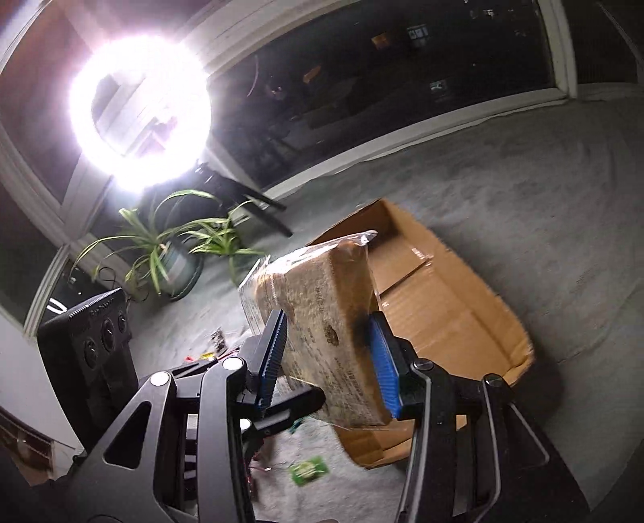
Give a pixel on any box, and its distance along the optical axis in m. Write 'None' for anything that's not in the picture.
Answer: <443, 306>, 0.243 m
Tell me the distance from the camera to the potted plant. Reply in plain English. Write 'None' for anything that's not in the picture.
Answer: 0.514 m from the camera.
